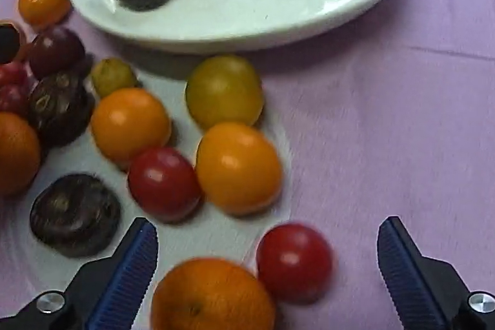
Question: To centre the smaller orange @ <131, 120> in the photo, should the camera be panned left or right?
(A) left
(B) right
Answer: (A)

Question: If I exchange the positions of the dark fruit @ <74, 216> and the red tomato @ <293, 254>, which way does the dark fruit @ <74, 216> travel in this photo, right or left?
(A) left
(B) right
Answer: (B)

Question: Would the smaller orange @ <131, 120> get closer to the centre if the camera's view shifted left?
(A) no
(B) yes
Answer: (B)

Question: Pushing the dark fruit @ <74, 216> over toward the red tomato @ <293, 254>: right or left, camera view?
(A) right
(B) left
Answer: (A)

